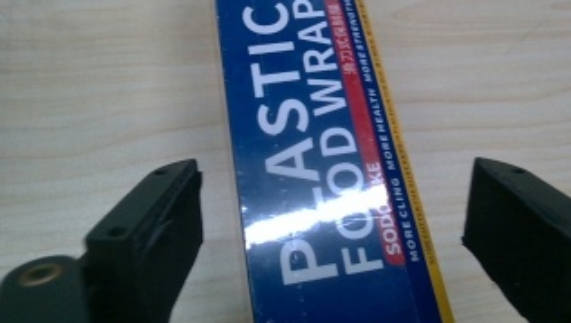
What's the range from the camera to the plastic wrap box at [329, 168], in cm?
10.5
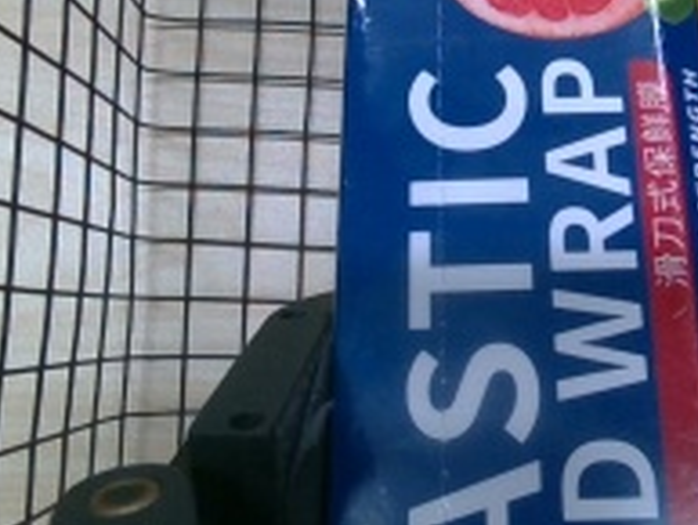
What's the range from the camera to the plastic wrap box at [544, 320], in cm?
7.5
